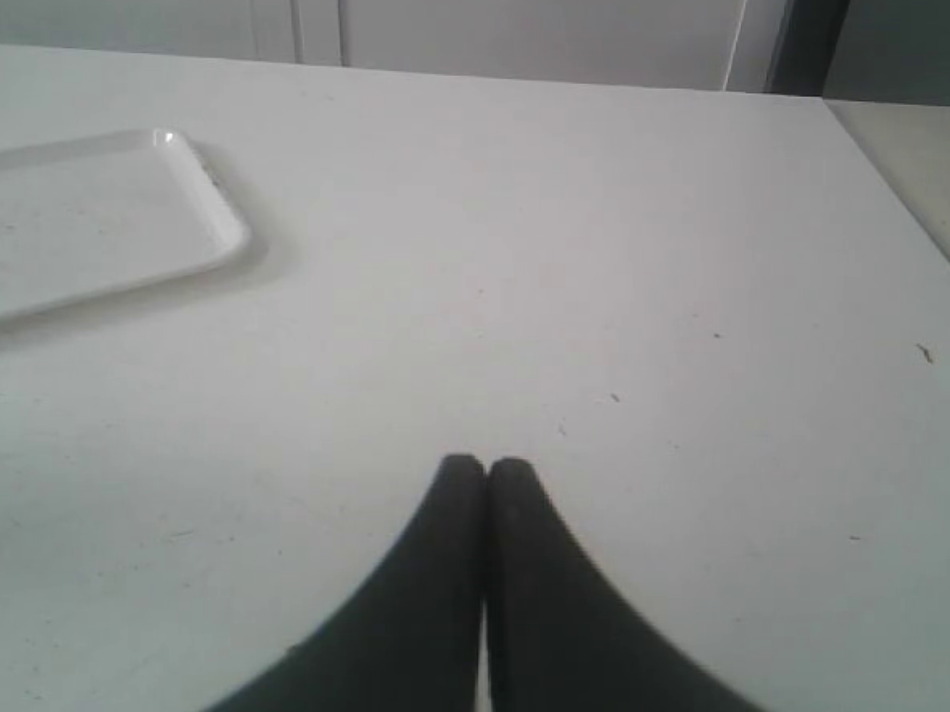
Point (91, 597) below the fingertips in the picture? Yes.
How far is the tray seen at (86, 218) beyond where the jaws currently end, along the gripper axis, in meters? The tray seen at (86, 218) is 0.362 meters ahead.
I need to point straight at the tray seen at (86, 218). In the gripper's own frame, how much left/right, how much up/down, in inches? It's 9.1 inches left and 1.8 inches down.
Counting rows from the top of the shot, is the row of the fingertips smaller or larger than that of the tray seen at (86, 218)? The row number is larger for the fingertips.
